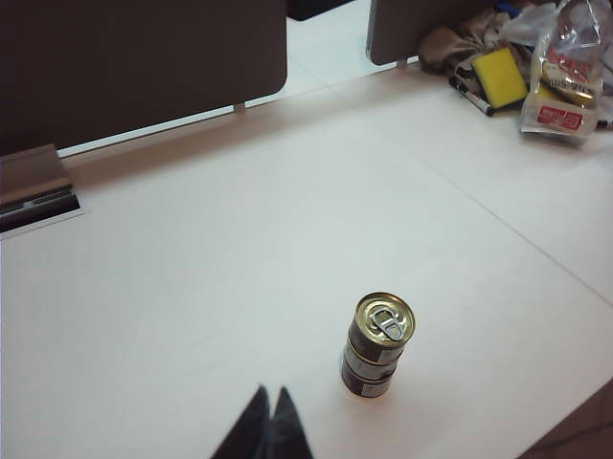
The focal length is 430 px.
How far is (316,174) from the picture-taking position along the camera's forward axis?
2.329 ft

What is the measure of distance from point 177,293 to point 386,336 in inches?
10.97

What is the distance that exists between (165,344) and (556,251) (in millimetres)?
521

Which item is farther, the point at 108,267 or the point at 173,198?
the point at 173,198

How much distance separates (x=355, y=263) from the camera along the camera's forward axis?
576mm

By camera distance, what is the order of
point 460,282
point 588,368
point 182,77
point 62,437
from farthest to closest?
point 182,77, point 460,282, point 588,368, point 62,437

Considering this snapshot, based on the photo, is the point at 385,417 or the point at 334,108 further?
the point at 334,108

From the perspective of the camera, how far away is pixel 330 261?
57.7 centimetres

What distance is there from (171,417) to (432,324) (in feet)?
0.980

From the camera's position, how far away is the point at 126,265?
56.4 cm

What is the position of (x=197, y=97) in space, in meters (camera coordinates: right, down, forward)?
(-0.202, -0.231, 0.754)

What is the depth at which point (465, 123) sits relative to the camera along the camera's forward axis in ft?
2.730

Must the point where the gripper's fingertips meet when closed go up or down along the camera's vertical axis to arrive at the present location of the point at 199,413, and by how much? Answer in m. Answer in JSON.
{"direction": "down", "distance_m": 0.142}

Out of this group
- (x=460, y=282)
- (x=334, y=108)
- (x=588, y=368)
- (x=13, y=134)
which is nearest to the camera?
(x=588, y=368)

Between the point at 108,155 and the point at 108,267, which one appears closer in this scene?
the point at 108,267

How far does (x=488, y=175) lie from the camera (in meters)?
0.720

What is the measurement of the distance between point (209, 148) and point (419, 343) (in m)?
0.481

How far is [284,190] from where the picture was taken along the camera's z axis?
0.678 m

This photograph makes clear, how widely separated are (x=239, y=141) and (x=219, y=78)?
10.9 cm

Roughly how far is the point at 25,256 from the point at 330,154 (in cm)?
47.4

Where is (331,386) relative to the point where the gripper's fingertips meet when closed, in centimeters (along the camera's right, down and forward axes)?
(2.7, 12.5, 35.9)

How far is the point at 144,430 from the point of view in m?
0.416

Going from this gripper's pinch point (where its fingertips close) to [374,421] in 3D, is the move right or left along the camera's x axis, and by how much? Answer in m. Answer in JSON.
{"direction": "right", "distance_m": 0.068}

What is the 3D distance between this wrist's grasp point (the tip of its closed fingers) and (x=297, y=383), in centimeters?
38.0

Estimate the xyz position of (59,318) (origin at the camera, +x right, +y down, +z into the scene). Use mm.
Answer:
(-293, 102, 503)

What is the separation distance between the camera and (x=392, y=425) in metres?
0.427

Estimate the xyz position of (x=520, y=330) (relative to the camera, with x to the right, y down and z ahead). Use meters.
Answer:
(0.240, 0.117, 0.510)
